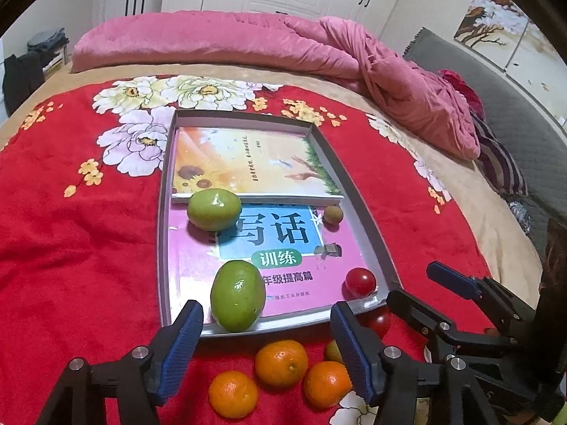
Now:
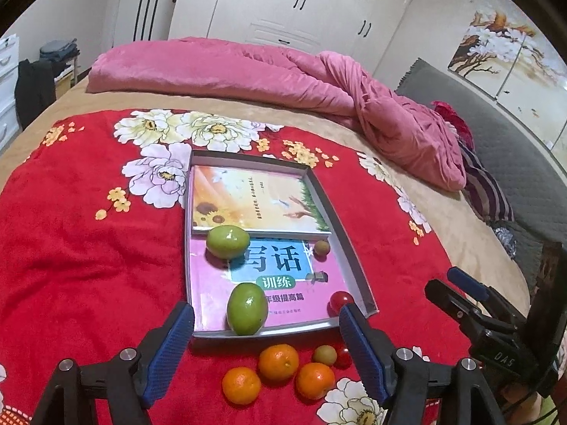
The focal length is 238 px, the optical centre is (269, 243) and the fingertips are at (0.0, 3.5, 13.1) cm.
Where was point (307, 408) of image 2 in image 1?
[318, 417]
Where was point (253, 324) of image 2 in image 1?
[244, 315]
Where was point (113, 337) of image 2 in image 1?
[77, 332]
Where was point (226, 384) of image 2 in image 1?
[213, 394]
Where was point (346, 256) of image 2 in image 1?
[363, 224]
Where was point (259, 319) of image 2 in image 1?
[253, 309]
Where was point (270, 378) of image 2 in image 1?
[271, 384]
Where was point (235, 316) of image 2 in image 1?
[220, 305]
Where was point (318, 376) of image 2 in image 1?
[331, 379]
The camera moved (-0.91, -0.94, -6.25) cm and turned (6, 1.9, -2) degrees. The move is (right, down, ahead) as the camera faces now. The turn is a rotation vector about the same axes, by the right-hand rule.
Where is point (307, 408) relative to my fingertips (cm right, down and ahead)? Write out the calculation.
Same point in image 1: (318, 417)
Lens distortion: noticeable, but triangulation still works here
Without the rotation = (318, 417) rotated by (-6, -1.9, 2) degrees = (307, 459)
Disparity in y = 459 − 408 = 51 px
Pixels from centre = 459 − 243 = 216 px
Depth = (focal length × move down − pixels from centre × move ahead) ÷ disparity = (238 × (-0.94) − 216 × (-6.25)) ÷ 51 = (-223.72 − (-1350)) ÷ 51 = 1126.28 ÷ 51 = 22.1 cm
Right of the camera ≈ 4.4 cm
Down from the camera ≈ 18.8 cm
From the fingertips = (right, down, depth) − fingertips = (4.4, 18.8, 22.1) − (0.0, 3.5, 13.1) = (4.4, 15.3, 9.0) cm
Between the fingers? no
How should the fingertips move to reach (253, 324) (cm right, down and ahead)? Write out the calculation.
Same point in image 1: (244, 315)
Lens distortion: small
Without the rotation = (244, 315) rotated by (-6, -1.9, 2) degrees = (232, 342)
Disparity in x = 232 − 253 = -21 px
Pixels from centre = 232 − 269 = -37 px
Depth = (focal length × move right − pixels from centre × move ahead) ÷ disparity = (238 × (-0.91) − (-37) × (-6.25)) ÷ (-21) = (-216.58 − 231.25) ÷ (-21) = -447.83 ÷ (-21) = 21.3 cm
Right of the camera ≈ -1.5 cm
Down from the camera ≈ 7.6 cm
From the fingertips = (right, down, depth) − fingertips = (-1.5, 7.6, 21.3) − (0.0, 3.5, 13.1) = (-1.5, 4.1, 8.2) cm
Between the fingers? no
